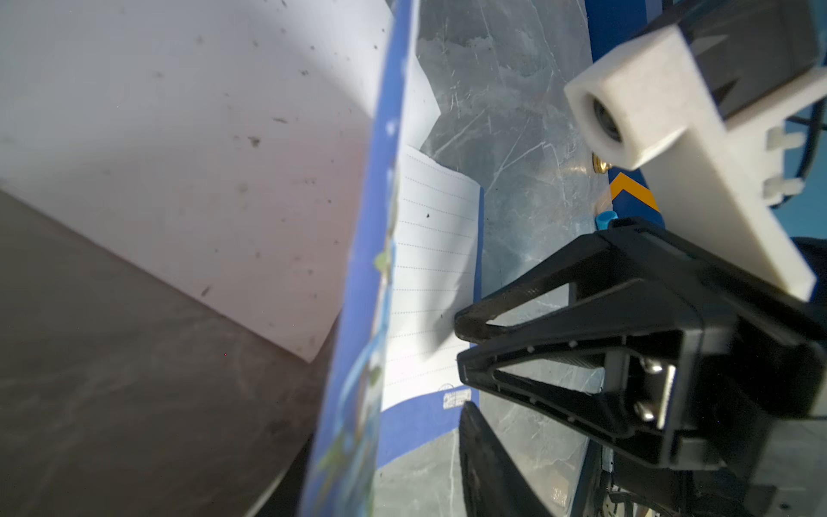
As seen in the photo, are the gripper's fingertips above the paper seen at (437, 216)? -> No.
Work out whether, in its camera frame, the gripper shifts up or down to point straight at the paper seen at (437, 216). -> Pointing the TCP at the paper seen at (437, 216) means moving it in the image up.
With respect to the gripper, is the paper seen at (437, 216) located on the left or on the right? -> To grasp the paper seen at (437, 216), the jaws have to slide right.
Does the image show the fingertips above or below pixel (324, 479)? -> In the image, the fingertips are above pixel (324, 479).
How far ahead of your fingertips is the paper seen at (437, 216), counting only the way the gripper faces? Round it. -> Moving straight along its axis, the tool tip reaches the level of the paper seen at (437, 216) after 7cm.
